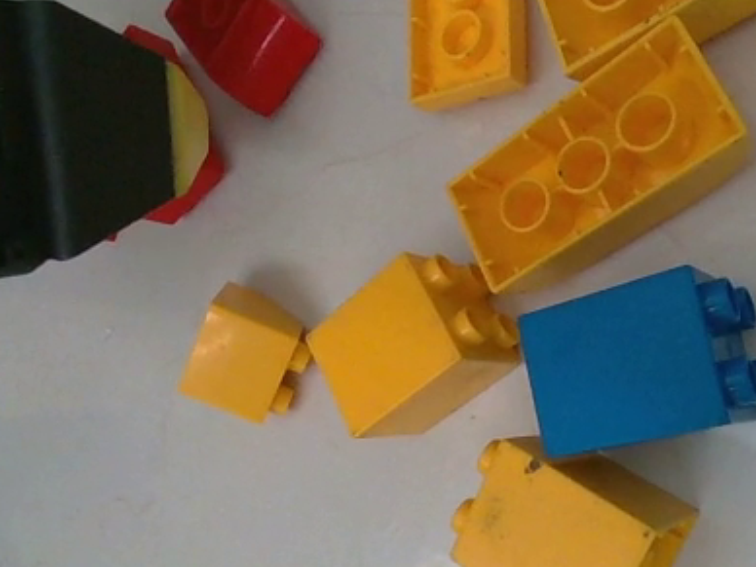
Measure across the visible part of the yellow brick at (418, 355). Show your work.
Real span ≈ 4.1 cm
Edge pixels: (367, 285), (457, 408)
Span in pixels = √((457 − 367)² + (408 − 285)²) = 152 px
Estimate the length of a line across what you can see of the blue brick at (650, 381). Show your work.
Real span ≈ 3.1 cm
Edge pixels: (629, 283), (663, 437)
Span in pixels = √((663 − 629)² + (437 − 283)²) = 158 px
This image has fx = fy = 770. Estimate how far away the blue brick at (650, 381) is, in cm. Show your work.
Distance from the camera = focal length × real span ÷ span in pixels = 770 × 3.1 ÷ 158 = 15.1 cm
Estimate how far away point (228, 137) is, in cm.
27.3
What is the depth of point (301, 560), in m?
0.246
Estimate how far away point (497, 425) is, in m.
0.206
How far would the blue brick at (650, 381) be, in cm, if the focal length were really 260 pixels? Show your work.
Distance from the camera = focal length × real span ÷ span in pixels = 260 × 3.1 ÷ 158 = 5.1 cm
